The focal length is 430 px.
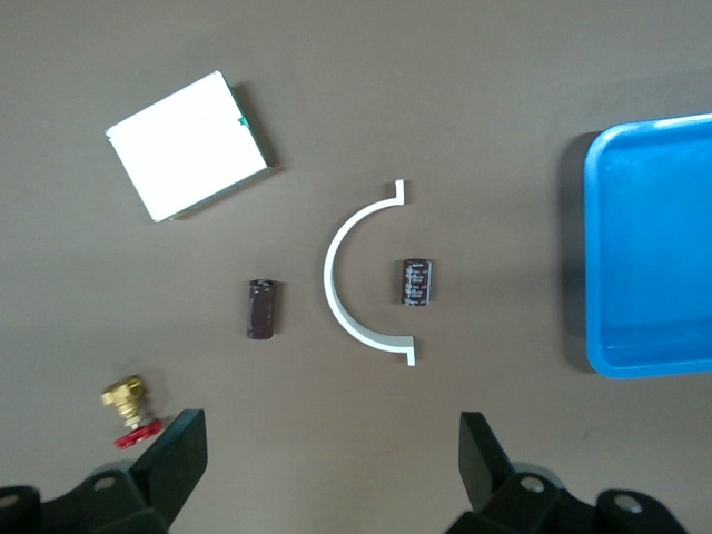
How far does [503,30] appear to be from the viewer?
422 mm

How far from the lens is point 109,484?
0.10m

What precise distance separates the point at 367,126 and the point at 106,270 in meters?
0.34

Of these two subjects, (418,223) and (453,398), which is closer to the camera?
(418,223)

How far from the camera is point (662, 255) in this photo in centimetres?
45.8

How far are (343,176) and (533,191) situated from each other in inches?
7.92

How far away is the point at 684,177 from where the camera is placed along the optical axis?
0.44 meters

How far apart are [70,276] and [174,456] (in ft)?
1.51

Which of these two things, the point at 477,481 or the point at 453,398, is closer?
the point at 477,481

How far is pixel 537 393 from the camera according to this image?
49.8 centimetres

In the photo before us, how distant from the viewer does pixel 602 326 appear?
47.7 cm

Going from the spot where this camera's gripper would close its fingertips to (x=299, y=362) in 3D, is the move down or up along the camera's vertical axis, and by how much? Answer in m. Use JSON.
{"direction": "down", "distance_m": 0.043}

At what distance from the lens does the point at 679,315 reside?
1.546ft

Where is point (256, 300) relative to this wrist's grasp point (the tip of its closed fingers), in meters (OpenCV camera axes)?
(-0.100, -0.031, 0.297)

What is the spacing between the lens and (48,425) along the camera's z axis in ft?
1.74

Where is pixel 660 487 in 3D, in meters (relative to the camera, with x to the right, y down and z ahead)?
(0.362, 0.260, 0.516)

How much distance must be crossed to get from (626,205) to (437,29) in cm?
26.6

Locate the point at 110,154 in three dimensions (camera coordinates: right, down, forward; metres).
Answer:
(-0.269, -0.127, 0.462)

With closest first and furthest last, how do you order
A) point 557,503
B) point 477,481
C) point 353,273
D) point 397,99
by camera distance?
1. point 557,503
2. point 477,481
3. point 397,99
4. point 353,273

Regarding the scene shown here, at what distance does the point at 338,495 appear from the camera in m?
0.54

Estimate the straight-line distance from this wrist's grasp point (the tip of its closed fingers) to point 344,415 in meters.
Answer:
0.37

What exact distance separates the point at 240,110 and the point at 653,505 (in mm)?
420

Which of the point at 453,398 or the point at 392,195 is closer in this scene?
the point at 392,195

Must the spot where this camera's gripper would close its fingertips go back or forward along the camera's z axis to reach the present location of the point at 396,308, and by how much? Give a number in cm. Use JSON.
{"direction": "forward", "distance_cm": 32.0}

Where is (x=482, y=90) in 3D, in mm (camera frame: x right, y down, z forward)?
(124, -183, 434)

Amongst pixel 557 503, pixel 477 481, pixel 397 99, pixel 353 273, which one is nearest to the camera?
pixel 557 503

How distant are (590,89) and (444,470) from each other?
453 millimetres
